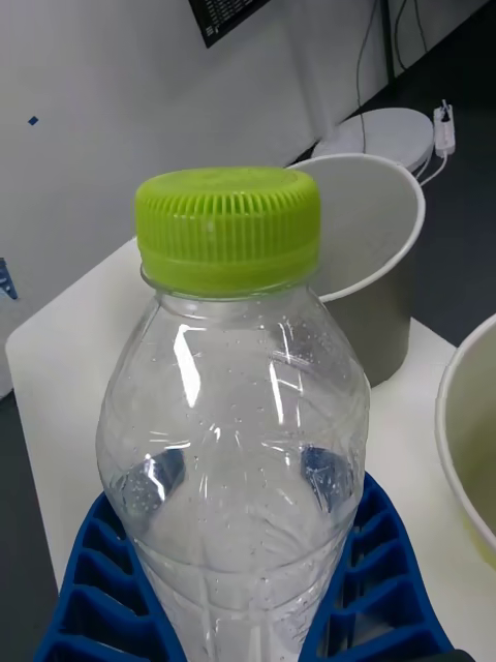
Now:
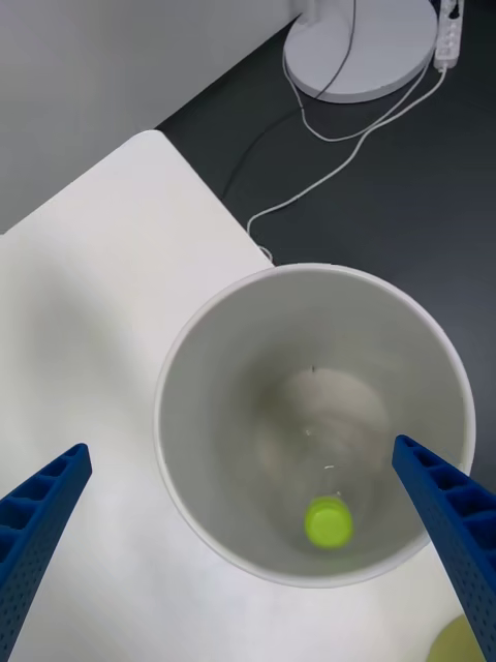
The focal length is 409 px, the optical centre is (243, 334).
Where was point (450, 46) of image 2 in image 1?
[446, 139]
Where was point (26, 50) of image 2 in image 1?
[117, 177]
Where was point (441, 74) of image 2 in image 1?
[443, 159]
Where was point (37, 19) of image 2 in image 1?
[126, 156]
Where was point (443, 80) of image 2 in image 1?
[446, 163]
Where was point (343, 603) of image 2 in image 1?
[386, 464]
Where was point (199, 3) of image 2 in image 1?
[242, 137]
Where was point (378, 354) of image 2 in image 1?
[377, 236]
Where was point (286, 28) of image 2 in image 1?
[311, 149]
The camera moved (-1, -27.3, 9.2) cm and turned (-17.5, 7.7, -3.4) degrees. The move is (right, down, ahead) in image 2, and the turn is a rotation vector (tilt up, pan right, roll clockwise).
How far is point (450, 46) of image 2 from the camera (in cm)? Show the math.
In image 1: (446, 139)
Lens distortion: too large to triangulate
Depth ≈ 141.6 cm
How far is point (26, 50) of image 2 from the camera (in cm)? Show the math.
In image 1: (117, 177)
Lens distortion: too large to triangulate
Depth ≈ 119.3 cm
